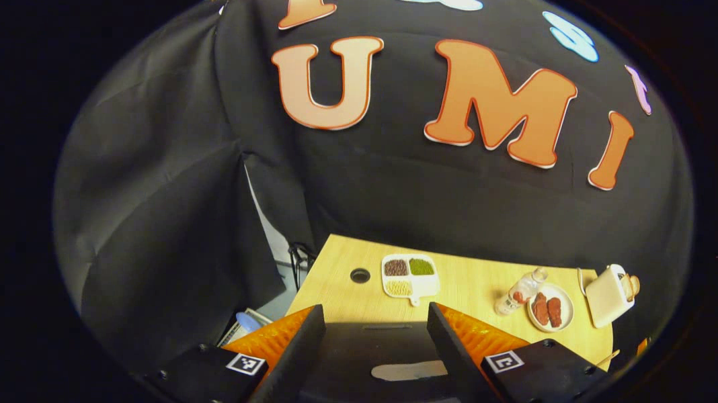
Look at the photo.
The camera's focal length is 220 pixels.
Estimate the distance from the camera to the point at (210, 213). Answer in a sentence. The depth is 62.9 centimetres.
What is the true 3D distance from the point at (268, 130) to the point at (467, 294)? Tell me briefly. Estimated: 86.6 centimetres.
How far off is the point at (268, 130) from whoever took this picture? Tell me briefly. About 67.3 centimetres.
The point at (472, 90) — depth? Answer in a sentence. It's about 37.3 centimetres away.
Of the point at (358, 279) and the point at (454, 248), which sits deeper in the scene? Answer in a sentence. It's the point at (454, 248).
